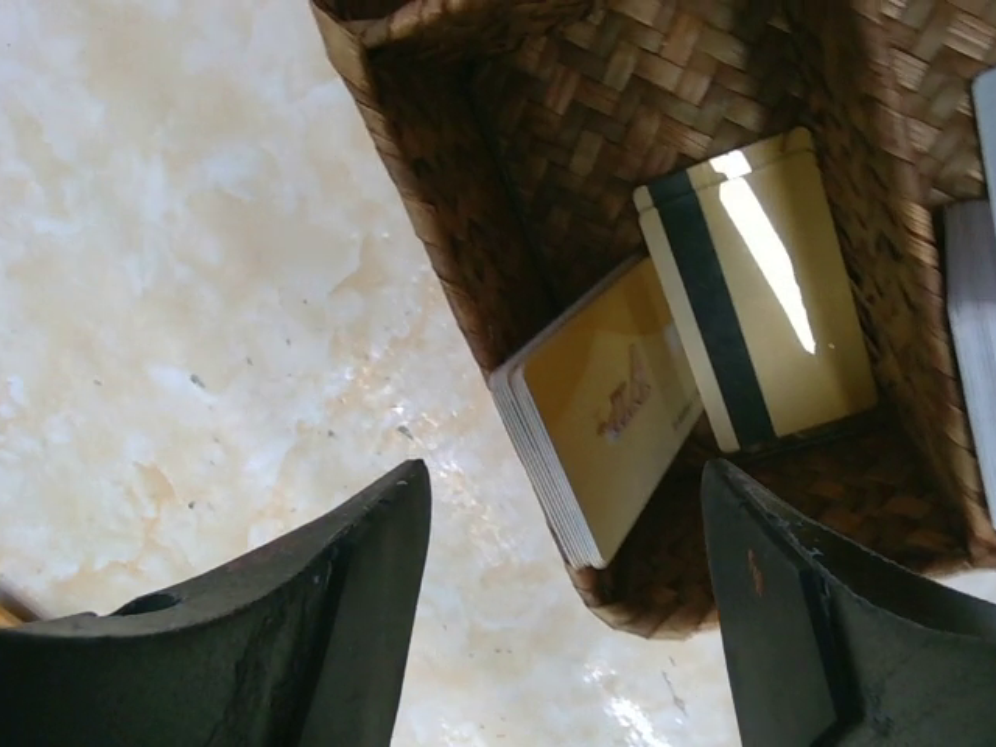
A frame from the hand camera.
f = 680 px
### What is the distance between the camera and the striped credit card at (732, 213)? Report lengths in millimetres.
201 mm.

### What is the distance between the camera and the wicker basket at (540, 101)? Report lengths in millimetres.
199 mm.

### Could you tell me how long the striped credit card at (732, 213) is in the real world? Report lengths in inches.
3.6 in.

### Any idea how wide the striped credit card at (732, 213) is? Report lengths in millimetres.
53 mm.

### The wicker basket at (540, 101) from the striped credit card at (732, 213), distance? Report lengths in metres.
0.066 m.

